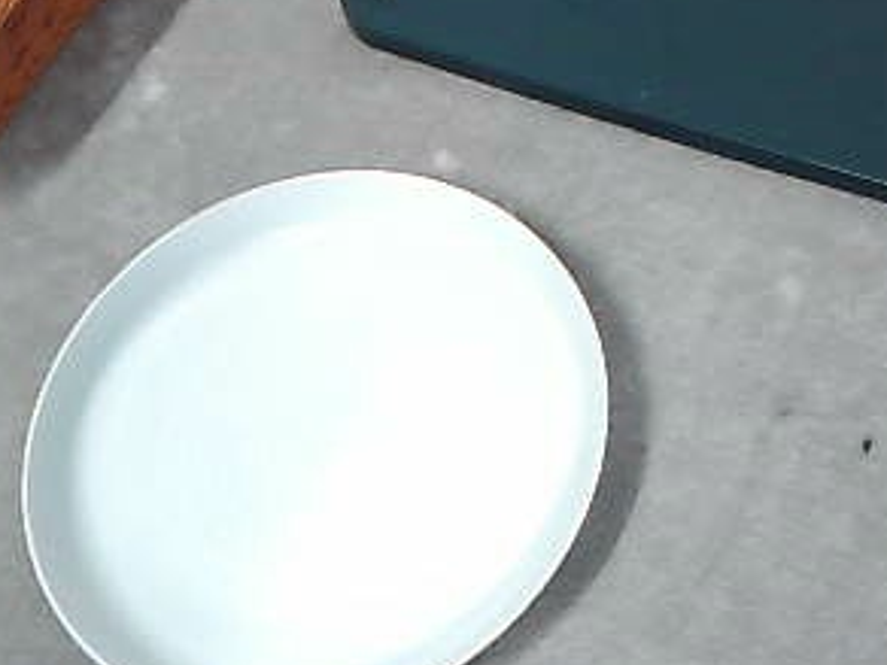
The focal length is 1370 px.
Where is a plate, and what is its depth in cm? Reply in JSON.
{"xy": [320, 438], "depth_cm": 42.9}
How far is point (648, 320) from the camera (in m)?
0.420
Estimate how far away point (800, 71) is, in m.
0.440
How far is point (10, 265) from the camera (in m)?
0.501
